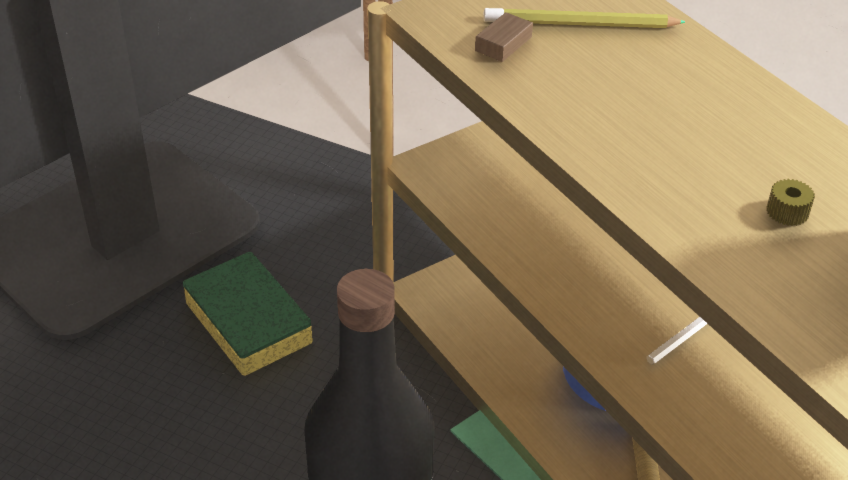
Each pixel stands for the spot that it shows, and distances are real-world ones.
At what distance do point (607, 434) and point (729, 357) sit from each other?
156 millimetres

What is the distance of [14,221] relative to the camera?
1.113 metres

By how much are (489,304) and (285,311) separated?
169 mm

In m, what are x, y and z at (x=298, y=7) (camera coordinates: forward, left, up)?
(1.128, 0.114, 0.211)

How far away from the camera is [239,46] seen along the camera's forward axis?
109.9cm

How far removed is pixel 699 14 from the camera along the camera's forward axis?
3061mm

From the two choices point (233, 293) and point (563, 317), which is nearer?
point (563, 317)

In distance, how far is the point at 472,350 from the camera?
99.6 centimetres

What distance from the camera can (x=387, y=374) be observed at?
676 millimetres

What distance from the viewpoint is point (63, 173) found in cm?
117.8

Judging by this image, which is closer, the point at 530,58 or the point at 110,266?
the point at 530,58

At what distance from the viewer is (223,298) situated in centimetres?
102.2

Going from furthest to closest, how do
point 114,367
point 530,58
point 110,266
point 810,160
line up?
point 110,266, point 114,367, point 530,58, point 810,160

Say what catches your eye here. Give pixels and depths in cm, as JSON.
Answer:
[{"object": "sponge", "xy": [248, 313], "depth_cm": 101.0}, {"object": "gear", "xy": [790, 202], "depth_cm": 69.3}]

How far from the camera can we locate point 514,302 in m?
0.853

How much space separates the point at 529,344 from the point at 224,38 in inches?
14.76

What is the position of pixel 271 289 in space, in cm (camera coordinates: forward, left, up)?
(103.0, 12.6, -4.1)

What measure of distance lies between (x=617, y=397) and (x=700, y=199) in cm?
14.5
